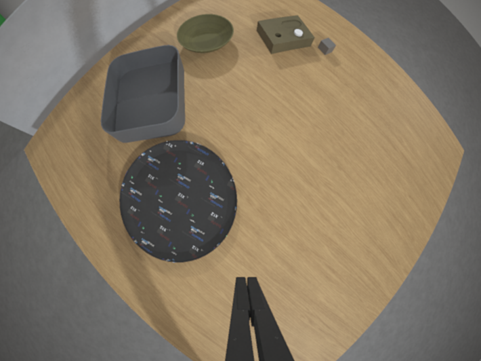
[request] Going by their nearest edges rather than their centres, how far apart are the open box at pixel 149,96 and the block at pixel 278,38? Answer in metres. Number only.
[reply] 0.230
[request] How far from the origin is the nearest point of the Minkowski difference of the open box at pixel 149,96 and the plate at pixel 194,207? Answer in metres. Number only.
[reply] 0.018
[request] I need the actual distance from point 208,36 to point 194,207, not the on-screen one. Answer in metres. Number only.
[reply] 0.461
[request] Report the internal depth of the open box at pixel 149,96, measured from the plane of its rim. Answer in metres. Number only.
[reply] 0.068
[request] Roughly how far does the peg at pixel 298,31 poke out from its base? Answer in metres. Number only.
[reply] 0.007
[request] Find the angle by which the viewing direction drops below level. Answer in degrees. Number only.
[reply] 82
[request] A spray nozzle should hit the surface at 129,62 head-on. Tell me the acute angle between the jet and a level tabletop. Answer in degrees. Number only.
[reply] 0
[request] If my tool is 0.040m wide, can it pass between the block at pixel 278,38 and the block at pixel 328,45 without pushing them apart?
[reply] No.
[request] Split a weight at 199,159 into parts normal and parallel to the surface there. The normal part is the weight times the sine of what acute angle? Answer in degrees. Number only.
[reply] 89
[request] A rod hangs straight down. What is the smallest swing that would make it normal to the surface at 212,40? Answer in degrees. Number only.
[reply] 0
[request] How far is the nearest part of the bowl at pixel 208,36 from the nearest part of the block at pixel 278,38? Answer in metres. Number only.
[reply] 0.072
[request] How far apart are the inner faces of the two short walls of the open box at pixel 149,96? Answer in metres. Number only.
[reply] 0.209
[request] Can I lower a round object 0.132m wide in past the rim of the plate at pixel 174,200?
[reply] Yes.
